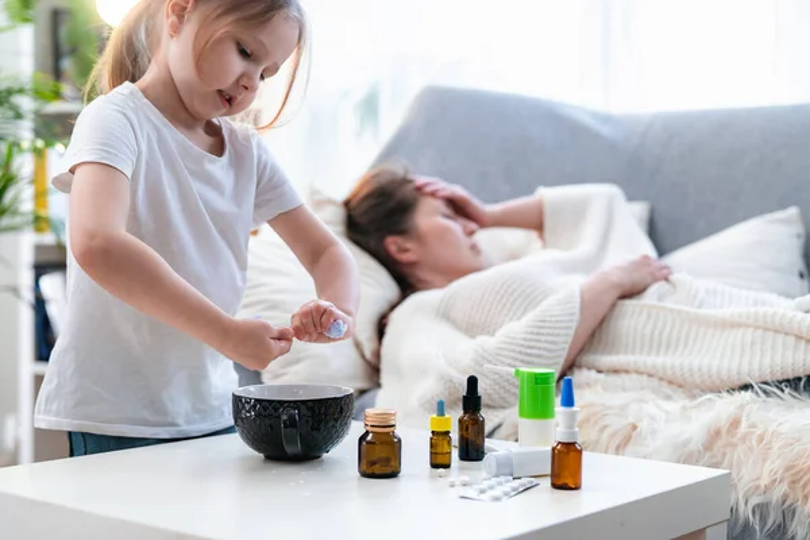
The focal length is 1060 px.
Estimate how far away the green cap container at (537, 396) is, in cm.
109.5
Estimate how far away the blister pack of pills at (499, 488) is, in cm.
94.9
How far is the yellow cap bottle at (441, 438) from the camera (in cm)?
107.5
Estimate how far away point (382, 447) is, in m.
1.021
